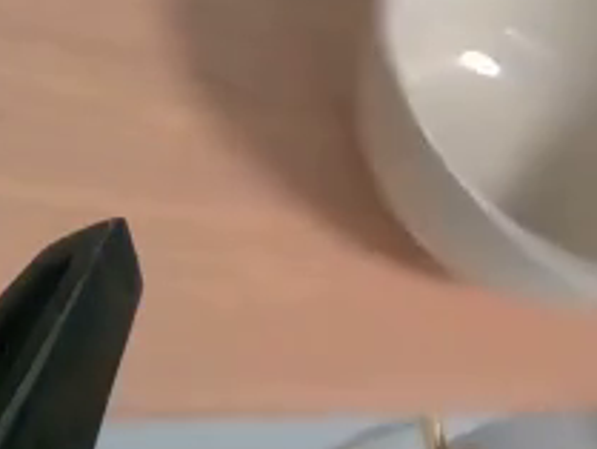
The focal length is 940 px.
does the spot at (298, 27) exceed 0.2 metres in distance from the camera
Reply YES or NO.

YES

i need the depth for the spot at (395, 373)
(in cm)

26.8 centimetres

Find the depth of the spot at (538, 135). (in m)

0.313 metres

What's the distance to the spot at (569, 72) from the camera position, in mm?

309 millimetres

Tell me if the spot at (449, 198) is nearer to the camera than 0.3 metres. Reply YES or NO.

YES

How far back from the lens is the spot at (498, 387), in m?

0.278 metres

